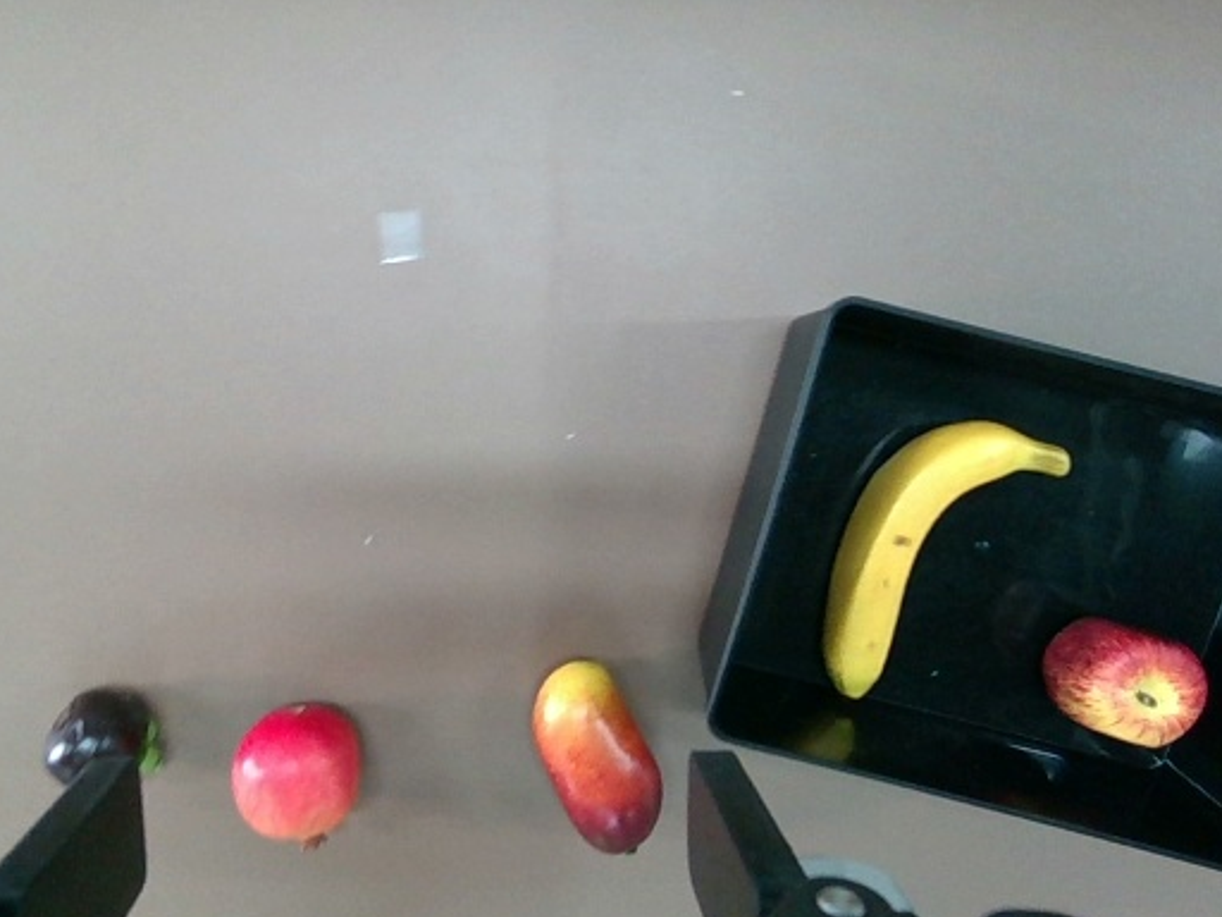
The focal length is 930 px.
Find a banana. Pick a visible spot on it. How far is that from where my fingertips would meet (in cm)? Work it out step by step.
Where the fingertips would meet: at (421, 775), depth ≈ 16.4 cm
Banana: at (958, 457), depth ≈ 51.4 cm
Ahead = object depth - fingertip depth = 51.4 - 16.4 = 35.0 cm
Right of the fingertips ≈ 27.8 cm
Down from the fingertips ≈ -4.5 cm
Straight-line distance = √(ahead² + right² + down²) = √(35.0² + 27.8² + (-4.5)²) = 44.9 cm
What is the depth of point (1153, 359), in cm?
54.6
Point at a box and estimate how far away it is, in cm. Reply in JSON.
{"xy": [1127, 540], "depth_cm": 55.9}
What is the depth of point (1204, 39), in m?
0.519
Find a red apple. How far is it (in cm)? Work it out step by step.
Position in the image: (1127, 684)
Opposite edges: (1106, 735), (1140, 630)
Span in pixels = √((1140 - 1106)² + (735 - 630)²) = 110 px
Real span ≈ 6.1 cm
Distance from the camera = focal length × real span / span in pixels = 930 × 6.1 / 110 = 51.6 cm
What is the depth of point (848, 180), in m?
0.541
